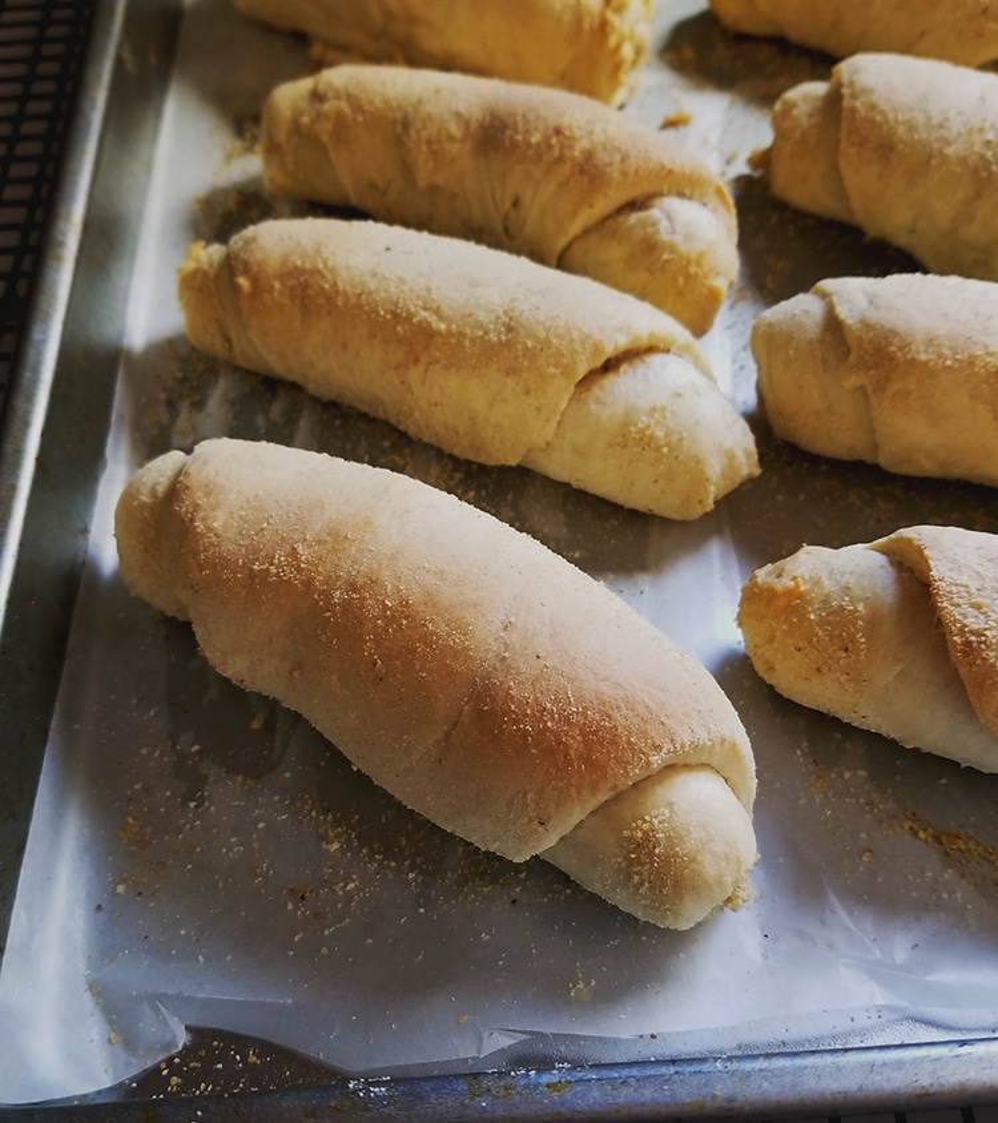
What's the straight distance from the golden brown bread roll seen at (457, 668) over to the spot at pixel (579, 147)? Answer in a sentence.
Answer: Measured in 3D, the distance from the golden brown bread roll seen at (457, 668) to the spot at pixel (579, 147) is 139 millimetres.
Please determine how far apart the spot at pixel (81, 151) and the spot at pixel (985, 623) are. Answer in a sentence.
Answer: The spot at pixel (985, 623) lies at a distance from the spot at pixel (81, 151) of about 235 millimetres.
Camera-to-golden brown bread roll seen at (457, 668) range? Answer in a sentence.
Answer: The estimated depth of the golden brown bread roll seen at (457, 668) from the camera is 276 millimetres.
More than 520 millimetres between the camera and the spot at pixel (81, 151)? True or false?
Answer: False
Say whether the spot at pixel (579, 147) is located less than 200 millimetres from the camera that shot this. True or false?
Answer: False
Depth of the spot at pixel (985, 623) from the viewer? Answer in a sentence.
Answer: In this image, the depth of the spot at pixel (985, 623) is roughly 277 millimetres.
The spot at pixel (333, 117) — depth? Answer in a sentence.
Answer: The distance from the camera to the spot at pixel (333, 117) is 368 millimetres.
